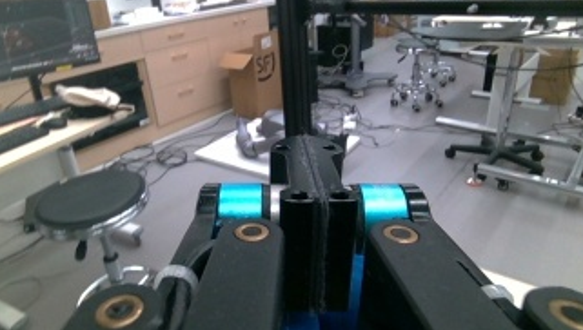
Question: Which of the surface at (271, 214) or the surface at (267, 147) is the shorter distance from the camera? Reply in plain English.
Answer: Measured from the camera, the closer of the surface at (271, 214) and the surface at (267, 147) is the surface at (271, 214).

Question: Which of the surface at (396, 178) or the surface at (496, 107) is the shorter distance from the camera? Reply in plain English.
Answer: Measured from the camera, the closer of the surface at (396, 178) and the surface at (496, 107) is the surface at (396, 178).

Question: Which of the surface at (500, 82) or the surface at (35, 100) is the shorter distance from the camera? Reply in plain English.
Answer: Measured from the camera, the closer of the surface at (500, 82) and the surface at (35, 100) is the surface at (35, 100).

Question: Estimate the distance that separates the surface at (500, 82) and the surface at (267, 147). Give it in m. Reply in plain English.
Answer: Measured in 3D, the distance from the surface at (500, 82) to the surface at (267, 147) is 1.52 m.

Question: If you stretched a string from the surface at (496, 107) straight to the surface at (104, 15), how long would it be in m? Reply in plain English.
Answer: The distance separating the surface at (496, 107) and the surface at (104, 15) is roughly 2.61 m.

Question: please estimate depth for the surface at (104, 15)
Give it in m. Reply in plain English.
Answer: The picture puts the surface at (104, 15) at a depth of 2.39 m.

